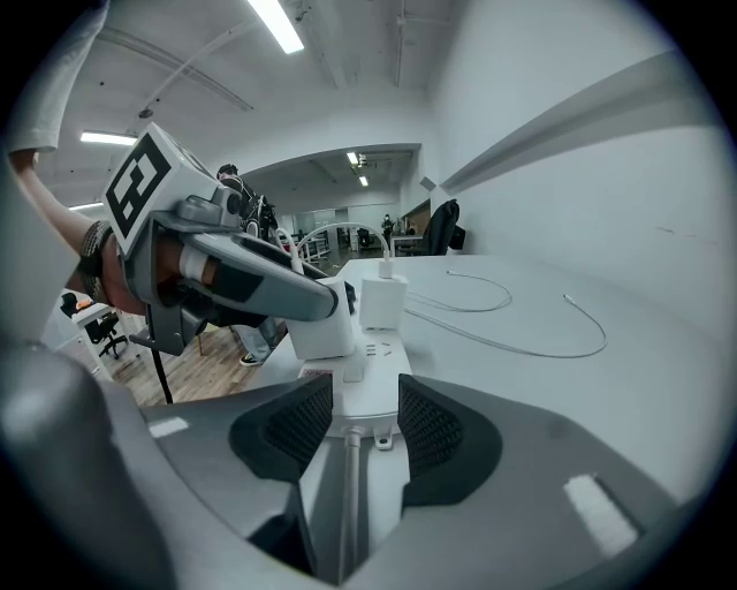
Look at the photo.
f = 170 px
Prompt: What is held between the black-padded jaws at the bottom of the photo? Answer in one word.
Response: Nothing

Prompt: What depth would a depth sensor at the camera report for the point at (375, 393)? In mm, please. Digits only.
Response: 112

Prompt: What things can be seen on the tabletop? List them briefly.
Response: Power strip, white plug-in adapters, cables

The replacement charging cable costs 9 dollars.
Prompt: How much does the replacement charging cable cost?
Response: The replacement charging cable costs 9 dollars.

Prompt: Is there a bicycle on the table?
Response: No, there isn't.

